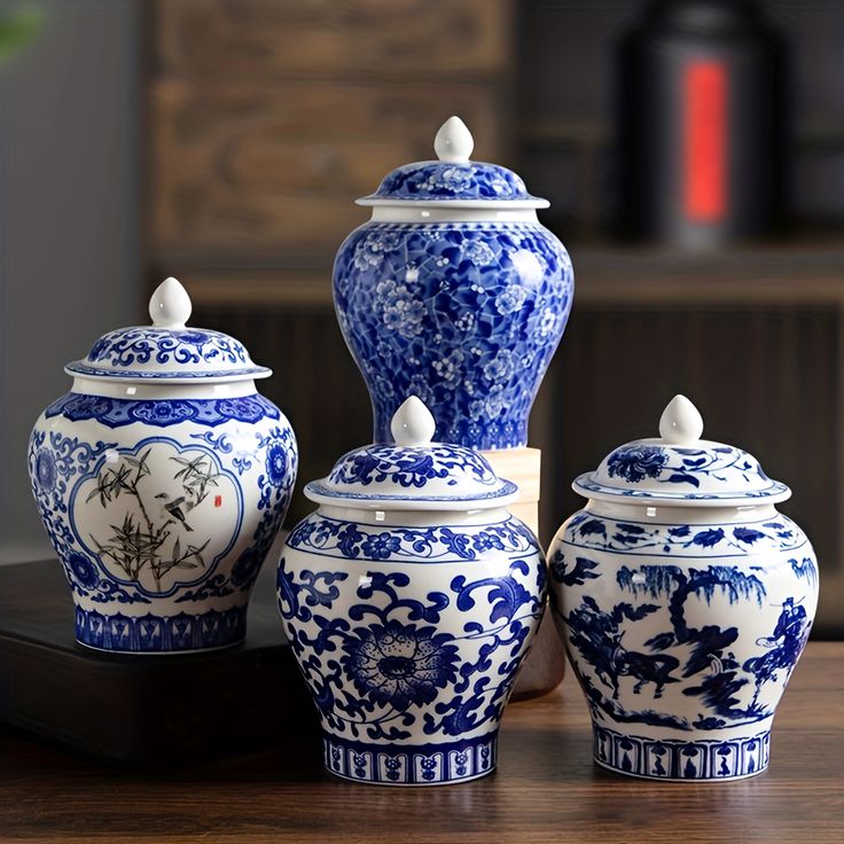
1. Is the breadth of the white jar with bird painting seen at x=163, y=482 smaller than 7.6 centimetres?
No
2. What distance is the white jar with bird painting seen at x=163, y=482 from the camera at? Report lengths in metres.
0.904 metres
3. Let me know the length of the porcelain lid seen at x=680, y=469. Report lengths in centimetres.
7.9 centimetres
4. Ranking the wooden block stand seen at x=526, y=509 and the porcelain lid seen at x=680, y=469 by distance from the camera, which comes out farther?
The wooden block stand
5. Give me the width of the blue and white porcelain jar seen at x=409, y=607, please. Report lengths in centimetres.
9.6 centimetres
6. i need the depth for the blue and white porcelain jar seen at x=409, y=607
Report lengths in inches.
34.1 inches
